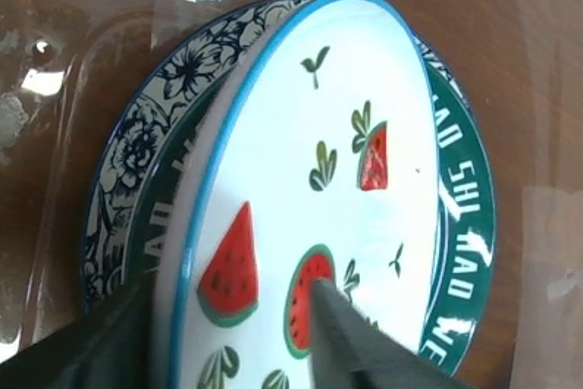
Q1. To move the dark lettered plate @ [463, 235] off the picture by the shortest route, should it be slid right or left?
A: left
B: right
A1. B: right

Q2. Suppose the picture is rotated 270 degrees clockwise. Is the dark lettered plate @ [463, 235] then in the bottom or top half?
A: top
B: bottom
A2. A: top

